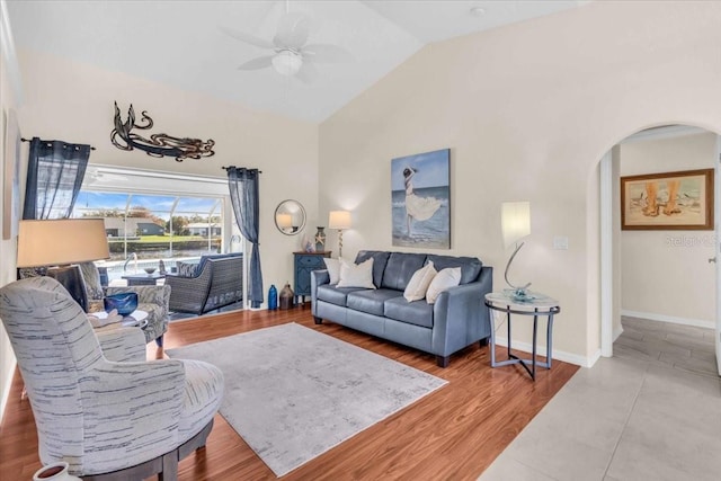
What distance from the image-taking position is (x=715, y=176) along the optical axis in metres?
3.11

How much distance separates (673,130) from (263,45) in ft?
14.4

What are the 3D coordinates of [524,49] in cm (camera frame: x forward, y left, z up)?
(362, -168, 197)

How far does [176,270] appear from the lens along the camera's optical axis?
6.51 m

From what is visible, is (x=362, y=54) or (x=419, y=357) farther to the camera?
(x=362, y=54)

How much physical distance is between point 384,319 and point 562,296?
178 cm

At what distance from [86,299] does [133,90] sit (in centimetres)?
274

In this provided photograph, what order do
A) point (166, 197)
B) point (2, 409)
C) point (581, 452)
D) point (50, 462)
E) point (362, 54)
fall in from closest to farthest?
point (50, 462)
point (581, 452)
point (2, 409)
point (362, 54)
point (166, 197)

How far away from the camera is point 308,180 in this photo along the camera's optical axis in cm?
604

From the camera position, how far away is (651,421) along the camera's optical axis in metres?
2.36

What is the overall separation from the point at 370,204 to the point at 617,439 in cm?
387

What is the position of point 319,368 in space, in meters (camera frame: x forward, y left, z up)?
(3.22, 0.37, -1.17)

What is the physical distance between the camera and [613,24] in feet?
10.1

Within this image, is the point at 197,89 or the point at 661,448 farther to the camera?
the point at 197,89

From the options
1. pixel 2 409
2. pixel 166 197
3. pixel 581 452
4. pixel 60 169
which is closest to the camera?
pixel 581 452

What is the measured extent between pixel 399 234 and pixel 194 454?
345 cm

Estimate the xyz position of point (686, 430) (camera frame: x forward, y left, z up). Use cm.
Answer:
(224, -207, -121)

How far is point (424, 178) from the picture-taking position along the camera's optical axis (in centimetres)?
453

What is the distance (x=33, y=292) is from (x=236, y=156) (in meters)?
4.11

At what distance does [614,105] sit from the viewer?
10.2 ft

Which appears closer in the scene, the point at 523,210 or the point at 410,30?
the point at 523,210

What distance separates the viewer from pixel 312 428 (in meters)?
2.28

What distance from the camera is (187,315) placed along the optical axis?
18.0 ft
